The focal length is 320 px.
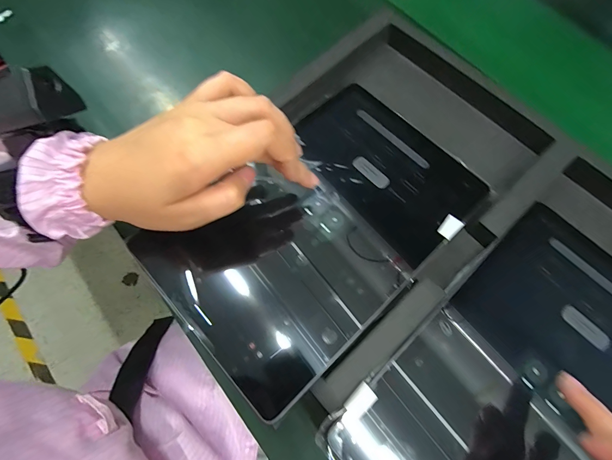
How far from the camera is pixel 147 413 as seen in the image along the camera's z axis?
1.021 ft

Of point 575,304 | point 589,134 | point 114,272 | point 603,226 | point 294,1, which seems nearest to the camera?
point 575,304

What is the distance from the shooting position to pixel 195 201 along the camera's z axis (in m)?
0.18

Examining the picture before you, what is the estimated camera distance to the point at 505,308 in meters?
0.25

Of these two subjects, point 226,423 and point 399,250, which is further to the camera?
point 226,423

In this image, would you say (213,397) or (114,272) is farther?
(114,272)

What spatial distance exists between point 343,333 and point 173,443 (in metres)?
0.20

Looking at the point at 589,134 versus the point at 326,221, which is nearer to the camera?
the point at 326,221

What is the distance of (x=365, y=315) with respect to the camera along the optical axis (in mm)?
228

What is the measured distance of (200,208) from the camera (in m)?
0.19

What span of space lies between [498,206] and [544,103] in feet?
2.54

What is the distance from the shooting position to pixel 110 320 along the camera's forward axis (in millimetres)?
991

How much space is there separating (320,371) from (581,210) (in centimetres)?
25.2

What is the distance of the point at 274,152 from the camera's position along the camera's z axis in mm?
181

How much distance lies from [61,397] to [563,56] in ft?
3.50

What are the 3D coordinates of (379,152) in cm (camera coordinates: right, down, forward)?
(6.6, -6.9, 28.8)

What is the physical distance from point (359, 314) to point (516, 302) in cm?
12.5

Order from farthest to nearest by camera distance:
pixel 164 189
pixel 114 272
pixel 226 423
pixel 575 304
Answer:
pixel 114 272 → pixel 226 423 → pixel 575 304 → pixel 164 189

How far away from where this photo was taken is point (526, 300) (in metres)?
0.24

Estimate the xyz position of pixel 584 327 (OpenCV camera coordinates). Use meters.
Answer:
(0.202, 0.071, 0.232)

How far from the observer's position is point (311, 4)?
59.6 centimetres

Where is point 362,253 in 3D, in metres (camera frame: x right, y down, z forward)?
(0.044, 0.018, 0.245)
